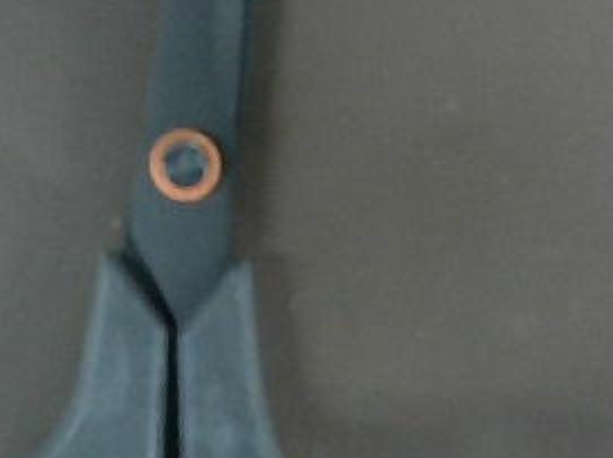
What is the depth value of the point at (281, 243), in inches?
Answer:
6.6
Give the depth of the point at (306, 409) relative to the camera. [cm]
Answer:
17.4
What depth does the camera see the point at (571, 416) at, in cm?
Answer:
17.5
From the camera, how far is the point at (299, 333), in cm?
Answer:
17.1
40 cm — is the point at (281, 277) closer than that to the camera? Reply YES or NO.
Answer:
YES.
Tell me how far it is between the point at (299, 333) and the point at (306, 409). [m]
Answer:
0.013
